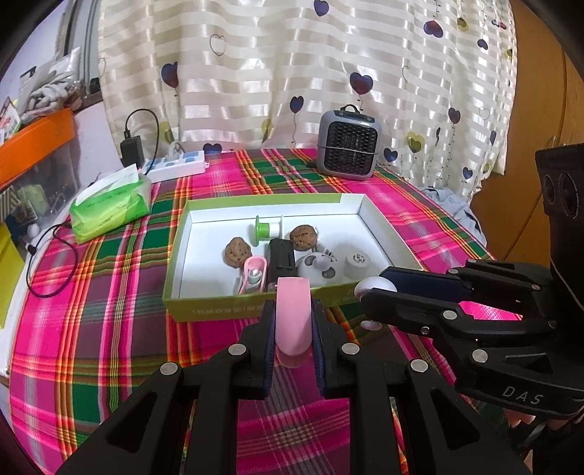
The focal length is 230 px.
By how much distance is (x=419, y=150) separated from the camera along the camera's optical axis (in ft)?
2.00

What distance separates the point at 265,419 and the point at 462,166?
0.97m

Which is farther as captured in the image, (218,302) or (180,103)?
(180,103)

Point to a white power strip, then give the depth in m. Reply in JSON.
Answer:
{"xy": [175, 170], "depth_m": 0.366}

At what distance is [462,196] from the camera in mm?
713

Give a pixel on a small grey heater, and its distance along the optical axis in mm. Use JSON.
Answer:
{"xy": [348, 147], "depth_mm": 373}

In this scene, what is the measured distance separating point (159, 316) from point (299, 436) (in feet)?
0.50

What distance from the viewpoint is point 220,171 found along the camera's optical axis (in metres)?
0.40

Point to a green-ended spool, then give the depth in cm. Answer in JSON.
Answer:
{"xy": [266, 228], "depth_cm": 23.7}

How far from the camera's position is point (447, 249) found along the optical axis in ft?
0.93

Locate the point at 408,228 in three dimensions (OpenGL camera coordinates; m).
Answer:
(0.179, 0.030, -0.313)

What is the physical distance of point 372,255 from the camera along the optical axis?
10.15 inches

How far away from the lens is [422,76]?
0.43 meters

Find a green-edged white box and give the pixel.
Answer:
(256, 309)

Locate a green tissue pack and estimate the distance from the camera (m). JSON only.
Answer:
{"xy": [109, 206], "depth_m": 0.237}

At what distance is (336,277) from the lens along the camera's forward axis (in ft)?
0.67

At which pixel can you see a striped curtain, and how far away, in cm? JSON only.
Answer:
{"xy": [292, 72], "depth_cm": 37.6}

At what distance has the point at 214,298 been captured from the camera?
155 mm

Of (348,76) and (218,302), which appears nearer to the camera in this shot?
(218,302)

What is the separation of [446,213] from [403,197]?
0.329 feet

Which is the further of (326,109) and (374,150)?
(326,109)

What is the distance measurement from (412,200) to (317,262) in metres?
0.30

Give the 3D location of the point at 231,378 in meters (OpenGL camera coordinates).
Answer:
(-0.020, -0.044, -0.065)
